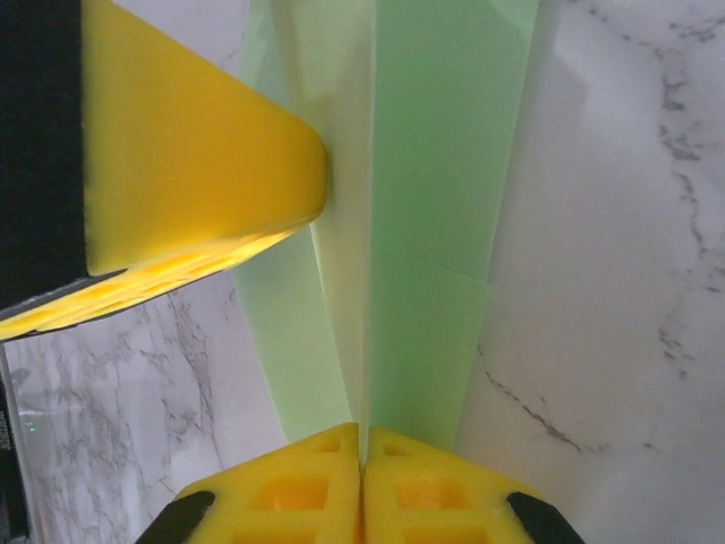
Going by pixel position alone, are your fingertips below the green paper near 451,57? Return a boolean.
True

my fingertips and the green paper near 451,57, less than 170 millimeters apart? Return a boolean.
True

